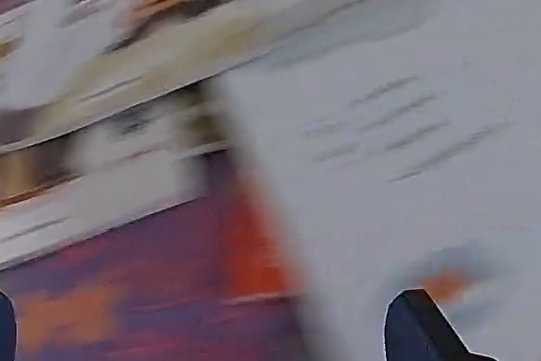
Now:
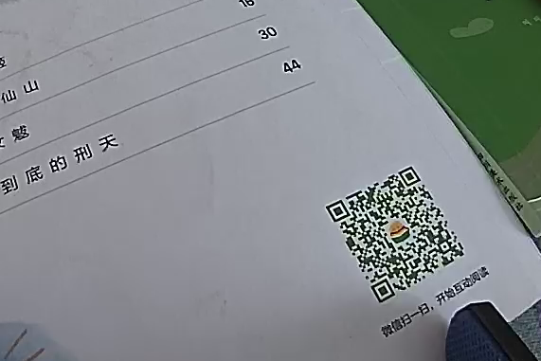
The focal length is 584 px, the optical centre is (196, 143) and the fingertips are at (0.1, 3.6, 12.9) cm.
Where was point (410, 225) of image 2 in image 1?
out of view
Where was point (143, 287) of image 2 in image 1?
out of view
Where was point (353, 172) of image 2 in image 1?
out of view
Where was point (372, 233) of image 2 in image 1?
out of view
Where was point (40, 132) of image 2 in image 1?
[447, 125]
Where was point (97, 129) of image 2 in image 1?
[486, 117]
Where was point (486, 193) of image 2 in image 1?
out of view
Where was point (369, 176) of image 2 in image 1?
out of view
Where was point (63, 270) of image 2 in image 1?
[491, 204]
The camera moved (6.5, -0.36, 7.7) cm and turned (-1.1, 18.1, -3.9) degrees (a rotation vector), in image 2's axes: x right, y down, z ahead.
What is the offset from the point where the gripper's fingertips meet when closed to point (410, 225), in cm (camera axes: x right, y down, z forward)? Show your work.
Same point in image 1: out of view, so can't triangulate
Depth by eye ≈ 12.2 cm
Right of the camera ≈ 4.7 cm
Down from the camera ≈ 1.8 cm
Offset = (right, down, depth) − fingertips = (4.7, 1.8, 12.2) − (0.1, 3.6, 12.9) = (4.6, -1.8, -0.7) cm
Between the fingers? no
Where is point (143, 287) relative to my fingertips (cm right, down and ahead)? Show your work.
Same point in image 1: out of view, so can't triangulate
Depth by eye ≈ 11.7 cm
Right of the camera = (x − centre x) × depth ÷ focal length = (143 − 196) × 11.7 ÷ 584 = -1.1 cm
Down from the camera = (y − centre y) × depth ÷ focal length = (287 − 143) × 11.7 ÷ 584 = 2.9 cm
Offset = (right, down, depth) − fingertips = (-1.1, 2.9, 11.7) − (0.1, 3.6, 12.9) = (-1.2, -0.7, -1.2) cm
Between the fingers? yes
